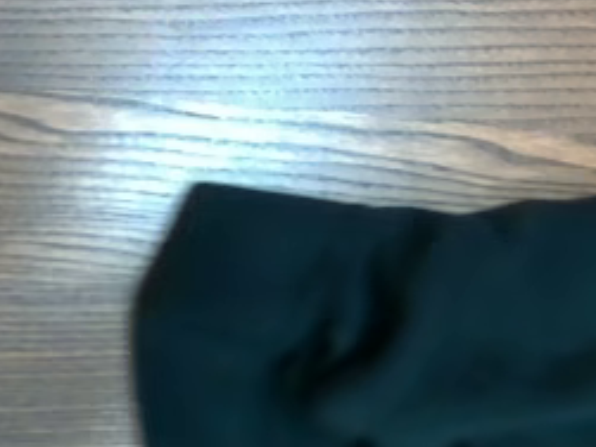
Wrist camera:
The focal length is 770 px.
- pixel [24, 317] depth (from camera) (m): 0.30
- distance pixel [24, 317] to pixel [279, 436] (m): 0.11
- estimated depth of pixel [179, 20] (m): 0.32
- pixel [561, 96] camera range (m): 0.36
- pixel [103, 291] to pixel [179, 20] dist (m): 0.11
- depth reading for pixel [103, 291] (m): 0.31
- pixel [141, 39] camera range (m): 0.31
